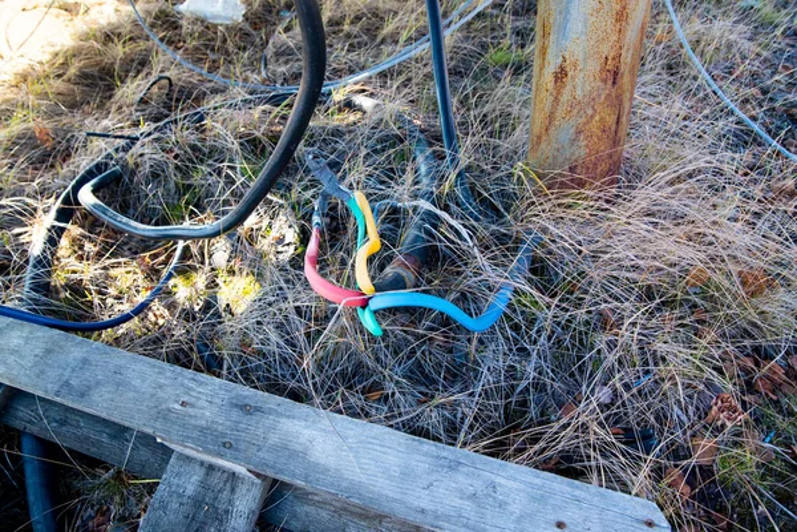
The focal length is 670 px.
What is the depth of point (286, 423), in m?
1.278
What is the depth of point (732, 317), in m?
1.524
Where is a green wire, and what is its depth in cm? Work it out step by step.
Position in the image: (365, 311)
Edge pixels: (352, 194), (371, 333)
Apparent size = sqrt((371 - 352)^2 + (333 - 194)^2) = 140 px
Actual size: about 26.5 cm
Distance = focal length * actual size / apparent size = 670 * 26.5 / 140 = 126.8 cm
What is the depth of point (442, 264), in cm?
163.9
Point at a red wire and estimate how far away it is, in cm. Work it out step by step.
Position in the image: (324, 283)
Edge pixels: (307, 245), (350, 306)
Apparent size = sqrt((350 - 307)^2 + (306 - 245)^2) = 75 px
Actual size: about 14.2 cm
Distance = focal length * actual size / apparent size = 670 * 14.2 / 75 = 126.9 cm
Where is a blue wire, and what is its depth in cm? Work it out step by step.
Position in the image: (454, 309)
Edge pixels: (373, 310), (528, 271)
Apparent size = sqrt((528 - 373)^2 + (310 - 271)^2) = 160 px
Actual size: about 32.3 cm
Distance = focal length * actual size / apparent size = 670 * 32.3 / 160 = 135.3 cm
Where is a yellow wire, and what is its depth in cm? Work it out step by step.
Position in the image: (365, 246)
Edge pixels: (364, 196), (365, 293)
Apparent size = sqrt((365 - 364)^2 + (293 - 196)^2) = 97 px
Actual size: about 18.4 cm
Distance = focal length * actual size / apparent size = 670 * 18.4 / 97 = 127.1 cm
